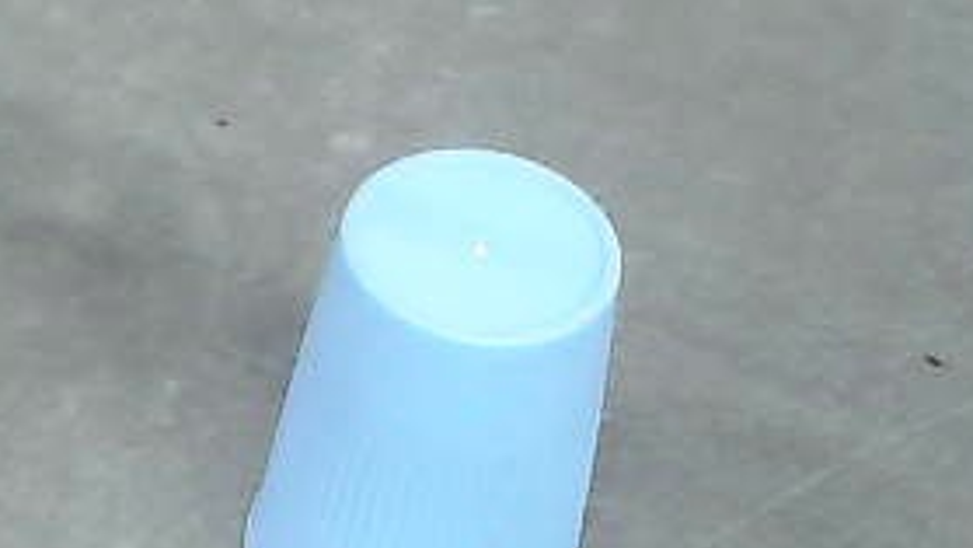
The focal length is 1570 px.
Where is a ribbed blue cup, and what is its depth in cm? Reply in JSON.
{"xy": [413, 525], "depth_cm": 33.8}
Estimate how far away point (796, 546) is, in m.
0.41
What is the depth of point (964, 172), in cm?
52.1
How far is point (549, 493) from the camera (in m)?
0.34
